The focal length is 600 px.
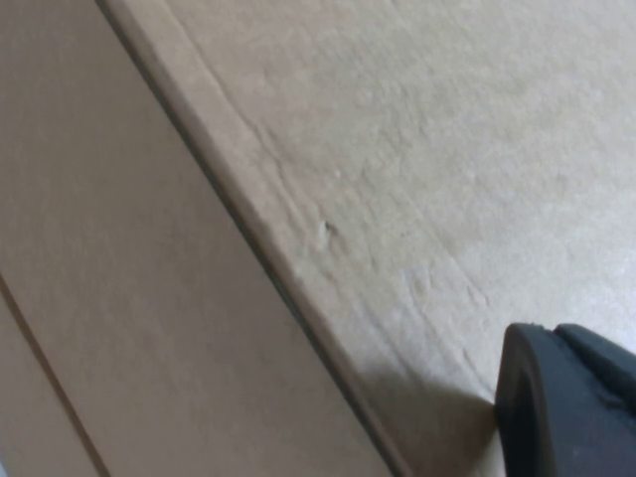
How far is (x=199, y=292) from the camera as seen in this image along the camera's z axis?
136 millimetres

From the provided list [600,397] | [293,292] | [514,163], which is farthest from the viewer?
[514,163]

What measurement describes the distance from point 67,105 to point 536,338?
0.394 ft

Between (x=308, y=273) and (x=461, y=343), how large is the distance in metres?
0.041

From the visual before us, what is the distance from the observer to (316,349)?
117 millimetres

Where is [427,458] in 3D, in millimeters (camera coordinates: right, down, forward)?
(22, 40, 113)

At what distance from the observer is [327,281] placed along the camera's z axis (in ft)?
0.402

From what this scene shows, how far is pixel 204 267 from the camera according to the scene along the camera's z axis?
132 mm

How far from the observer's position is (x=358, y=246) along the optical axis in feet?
0.436

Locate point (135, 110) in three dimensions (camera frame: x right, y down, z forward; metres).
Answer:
(-0.039, -0.030, 0.133)

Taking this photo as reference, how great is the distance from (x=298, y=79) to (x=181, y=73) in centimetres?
3.3

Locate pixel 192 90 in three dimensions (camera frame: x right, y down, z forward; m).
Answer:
(-0.025, -0.033, 0.129)

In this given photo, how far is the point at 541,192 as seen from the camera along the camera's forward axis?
0.193 meters

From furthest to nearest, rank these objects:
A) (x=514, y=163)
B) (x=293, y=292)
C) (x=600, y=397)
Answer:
(x=514, y=163)
(x=293, y=292)
(x=600, y=397)

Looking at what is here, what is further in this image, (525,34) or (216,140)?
(525,34)

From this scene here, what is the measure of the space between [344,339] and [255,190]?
1.40 inches

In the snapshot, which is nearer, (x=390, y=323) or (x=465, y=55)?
(x=390, y=323)

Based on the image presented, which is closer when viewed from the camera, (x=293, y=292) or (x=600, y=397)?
(x=600, y=397)

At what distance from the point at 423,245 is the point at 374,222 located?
0.049ft

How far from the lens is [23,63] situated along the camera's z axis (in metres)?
0.157

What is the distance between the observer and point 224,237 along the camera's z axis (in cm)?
12.5

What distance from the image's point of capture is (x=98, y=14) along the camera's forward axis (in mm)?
132

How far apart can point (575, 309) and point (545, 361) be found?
0.087 meters
